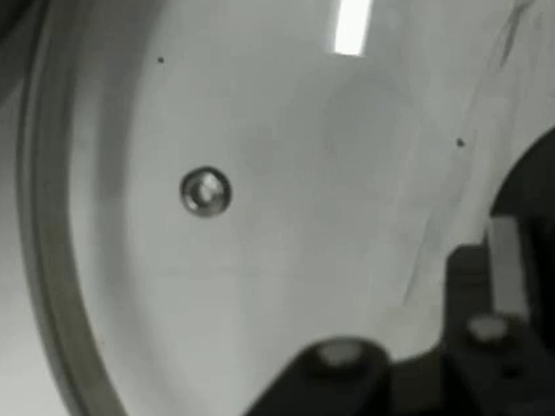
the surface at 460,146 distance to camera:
25.3cm.
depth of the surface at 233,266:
26.7cm.
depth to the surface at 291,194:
26.3cm.
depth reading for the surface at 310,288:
26.7cm.
